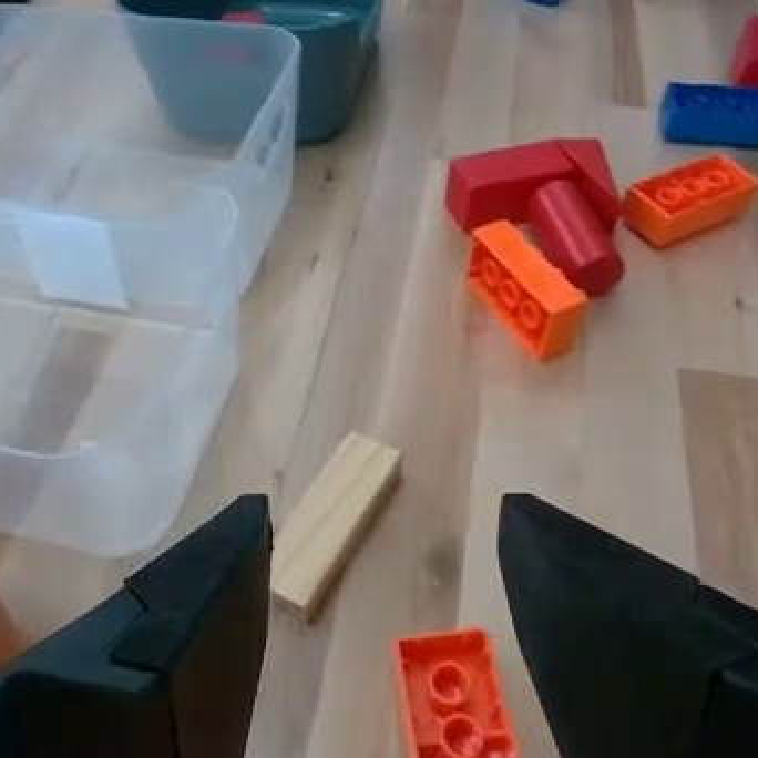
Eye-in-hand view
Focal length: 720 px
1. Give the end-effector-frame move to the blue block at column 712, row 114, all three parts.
Right: 0.22 m, up: 0.07 m, forward: 0.36 m.
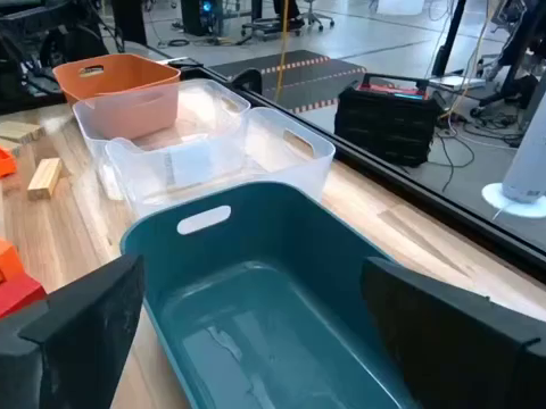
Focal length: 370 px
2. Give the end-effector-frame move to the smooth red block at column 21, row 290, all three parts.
Left: 0.17 m, down: 0.10 m, forward: 0.14 m.
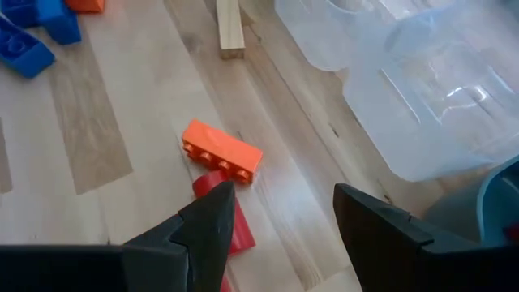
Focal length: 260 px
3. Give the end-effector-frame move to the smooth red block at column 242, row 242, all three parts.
Left: 0.03 m, down: 0.07 m, forward: 0.05 m.
